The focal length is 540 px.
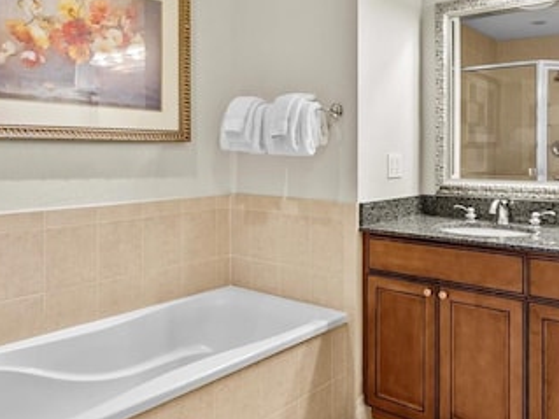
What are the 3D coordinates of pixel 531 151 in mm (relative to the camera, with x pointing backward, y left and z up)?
(-2320, -1160, 264)

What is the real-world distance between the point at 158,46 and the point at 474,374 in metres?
1.97

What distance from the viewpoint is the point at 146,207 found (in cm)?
262

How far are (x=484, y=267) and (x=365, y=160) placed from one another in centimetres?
71

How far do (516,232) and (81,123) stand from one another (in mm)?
1850

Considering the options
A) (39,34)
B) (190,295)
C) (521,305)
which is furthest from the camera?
(190,295)

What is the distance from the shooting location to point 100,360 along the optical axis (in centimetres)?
245

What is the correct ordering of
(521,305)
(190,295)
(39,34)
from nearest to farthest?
(521,305)
(39,34)
(190,295)

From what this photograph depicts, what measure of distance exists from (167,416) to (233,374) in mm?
267

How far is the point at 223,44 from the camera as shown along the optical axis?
9.40ft

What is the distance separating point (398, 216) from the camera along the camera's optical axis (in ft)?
8.44

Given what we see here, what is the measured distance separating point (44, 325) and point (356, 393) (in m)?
1.30

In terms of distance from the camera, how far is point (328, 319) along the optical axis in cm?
237

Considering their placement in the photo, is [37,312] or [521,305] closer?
[521,305]

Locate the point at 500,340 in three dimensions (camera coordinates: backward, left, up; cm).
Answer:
(-195, -83, -49)

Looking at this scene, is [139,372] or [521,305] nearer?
[521,305]

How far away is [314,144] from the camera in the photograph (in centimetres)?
238

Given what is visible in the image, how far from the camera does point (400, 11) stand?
2493 millimetres

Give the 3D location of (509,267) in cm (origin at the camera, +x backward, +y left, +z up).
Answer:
(-189, -84, -21)

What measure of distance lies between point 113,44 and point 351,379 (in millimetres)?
1791

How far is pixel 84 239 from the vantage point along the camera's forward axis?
7.92 ft

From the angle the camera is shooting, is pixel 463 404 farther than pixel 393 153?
No

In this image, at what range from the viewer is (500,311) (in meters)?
1.93
